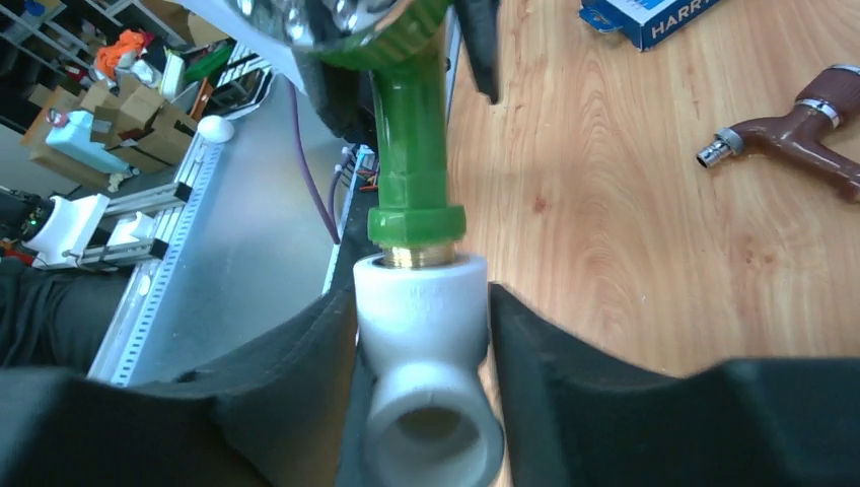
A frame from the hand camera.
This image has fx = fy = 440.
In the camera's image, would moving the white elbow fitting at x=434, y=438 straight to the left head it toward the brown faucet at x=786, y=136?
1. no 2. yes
1. no
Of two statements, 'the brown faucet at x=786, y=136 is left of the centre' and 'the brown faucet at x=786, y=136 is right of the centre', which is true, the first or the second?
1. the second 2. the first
1. the second
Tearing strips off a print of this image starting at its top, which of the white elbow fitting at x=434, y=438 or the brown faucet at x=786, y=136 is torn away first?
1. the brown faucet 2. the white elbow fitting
1. the brown faucet
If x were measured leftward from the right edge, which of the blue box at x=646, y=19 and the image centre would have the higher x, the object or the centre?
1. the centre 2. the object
1. the centre
